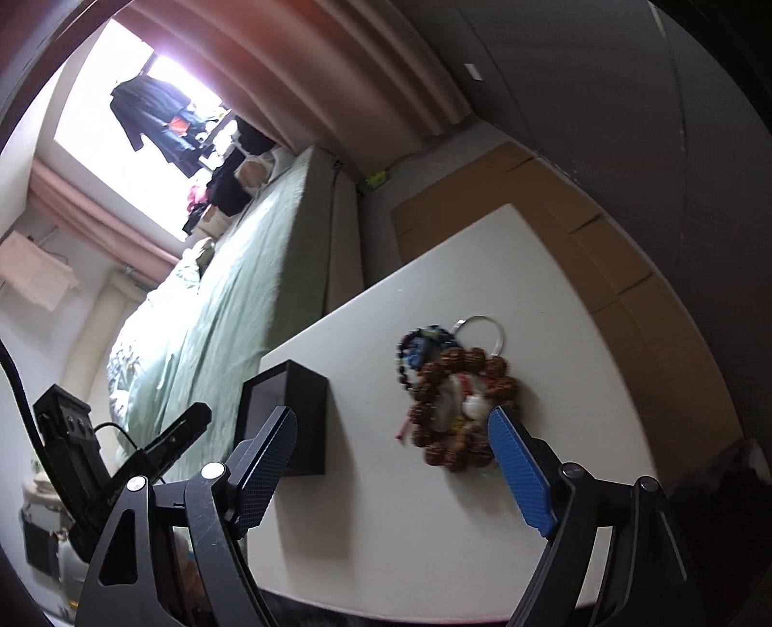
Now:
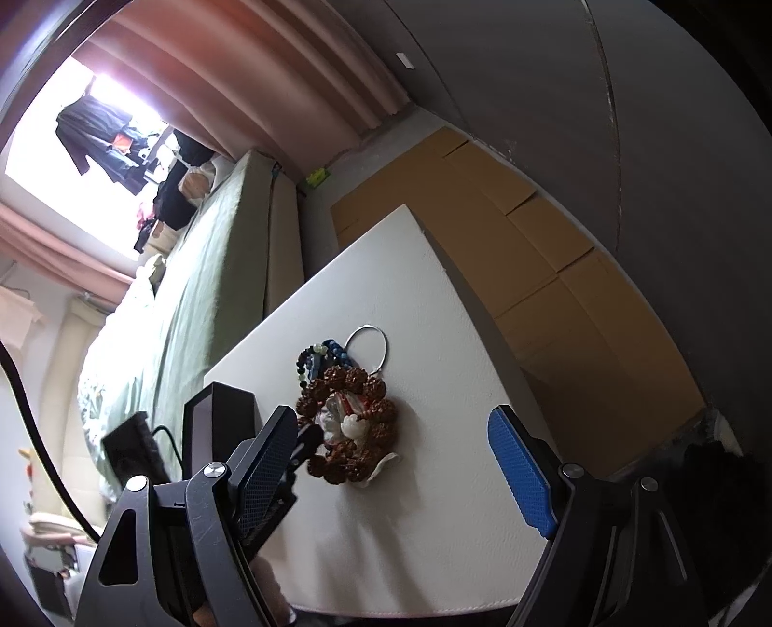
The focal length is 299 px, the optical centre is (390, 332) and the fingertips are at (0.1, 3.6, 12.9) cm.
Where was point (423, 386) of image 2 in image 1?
[545, 371]
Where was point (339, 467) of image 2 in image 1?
[463, 448]
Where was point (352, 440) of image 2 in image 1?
[473, 421]
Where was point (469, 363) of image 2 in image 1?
[592, 355]
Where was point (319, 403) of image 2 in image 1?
[436, 386]
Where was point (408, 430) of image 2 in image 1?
[530, 413]
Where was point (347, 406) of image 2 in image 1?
[466, 387]
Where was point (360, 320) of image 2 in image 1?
[469, 309]
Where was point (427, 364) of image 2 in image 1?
[548, 353]
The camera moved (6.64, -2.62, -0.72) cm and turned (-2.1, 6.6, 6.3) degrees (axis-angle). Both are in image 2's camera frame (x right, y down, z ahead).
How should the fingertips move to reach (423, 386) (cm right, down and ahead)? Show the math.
Match in image 1: (545, 371)
Lens distortion: too large to triangulate
Estimated depth ≈ 21.5 cm
Right of the camera = (x − centre x) × depth / focal length = (423 − 390) × 21.5 / 299 = 2.4 cm
Down from the camera = (y − centre y) × depth / focal length = (386 − 332) × 21.5 / 299 = 3.9 cm
Offset = (right, down, depth) − fingertips = (2.4, 3.9, 21.5) − (0.1, 3.6, 12.9) = (2.3, 0.3, 8.6) cm
Between the fingers? no
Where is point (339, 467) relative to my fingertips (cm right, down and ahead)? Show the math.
Match in image 1: (463, 448)
Lens distortion: too large to triangulate
Estimated depth ≈ 20.0 cm
Right of the camera ≈ -3.7 cm
Down from the camera ≈ 9.9 cm
Offset = (right, down, depth) − fingertips = (-3.7, 9.9, 20.0) − (0.1, 3.6, 12.9) = (-3.8, 6.3, 7.1) cm
Between the fingers? no
